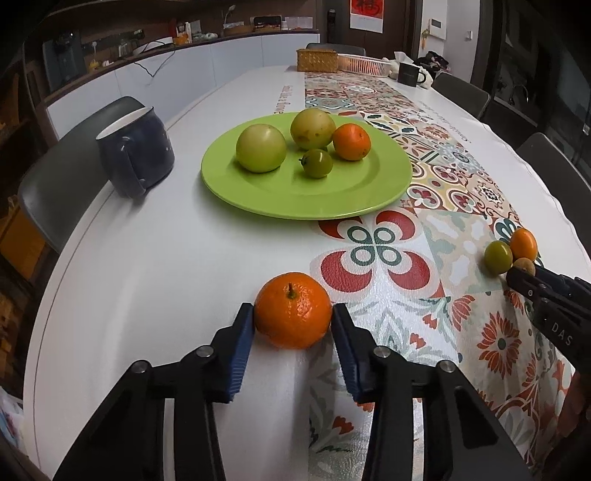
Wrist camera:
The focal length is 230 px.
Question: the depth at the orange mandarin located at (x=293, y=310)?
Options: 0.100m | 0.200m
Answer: 0.100m

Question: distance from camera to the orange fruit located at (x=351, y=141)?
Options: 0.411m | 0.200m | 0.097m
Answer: 0.200m

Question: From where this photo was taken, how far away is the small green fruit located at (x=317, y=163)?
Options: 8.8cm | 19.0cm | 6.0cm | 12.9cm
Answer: 19.0cm

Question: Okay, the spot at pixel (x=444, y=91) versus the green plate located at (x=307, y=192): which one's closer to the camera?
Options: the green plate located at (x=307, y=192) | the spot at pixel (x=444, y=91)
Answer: the green plate located at (x=307, y=192)

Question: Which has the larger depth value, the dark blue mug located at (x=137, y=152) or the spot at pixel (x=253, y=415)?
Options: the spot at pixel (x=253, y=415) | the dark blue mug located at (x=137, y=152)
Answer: the dark blue mug located at (x=137, y=152)

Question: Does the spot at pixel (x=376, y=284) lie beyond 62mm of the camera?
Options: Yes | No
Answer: Yes

